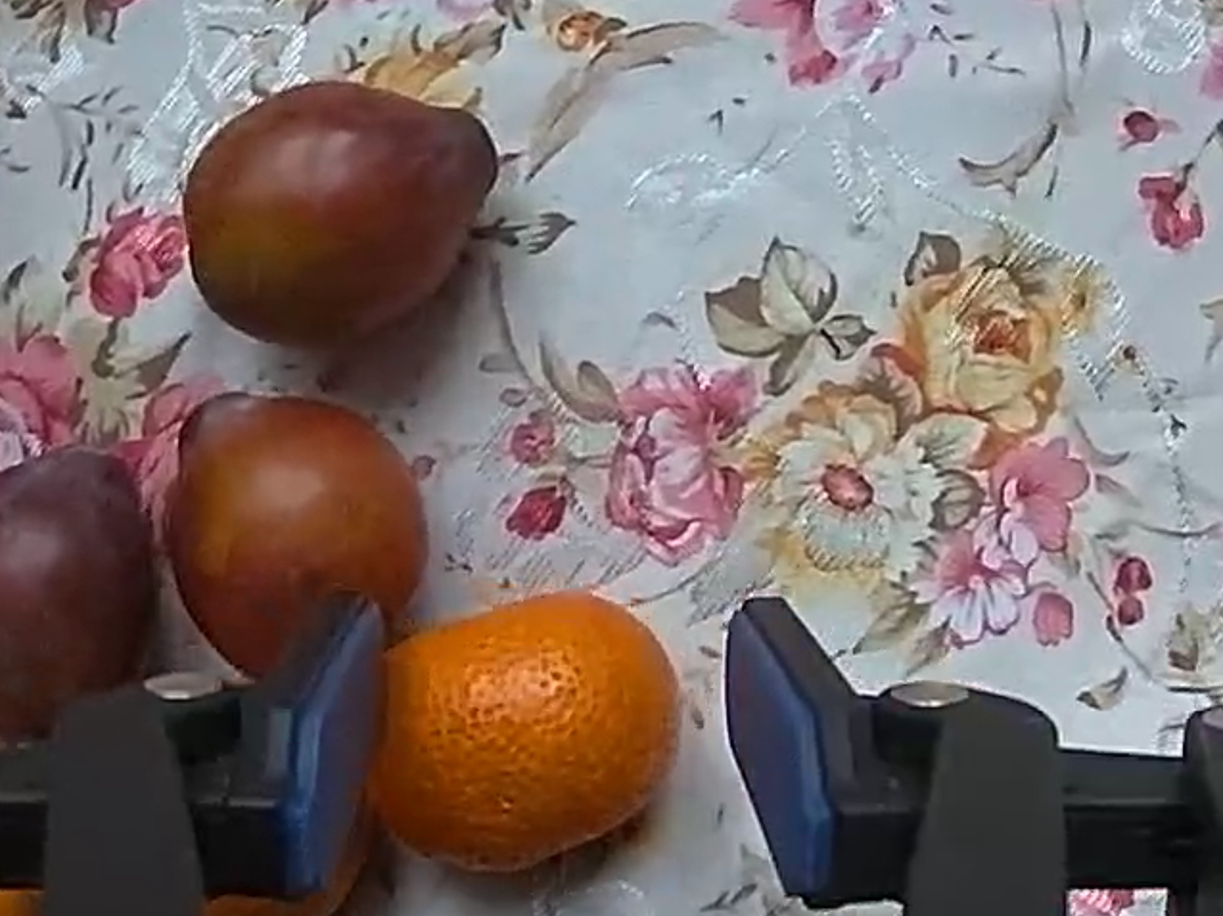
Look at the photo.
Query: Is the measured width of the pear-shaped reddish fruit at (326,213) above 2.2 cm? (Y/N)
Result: Y
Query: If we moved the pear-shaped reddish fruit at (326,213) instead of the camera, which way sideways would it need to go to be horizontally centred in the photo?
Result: right
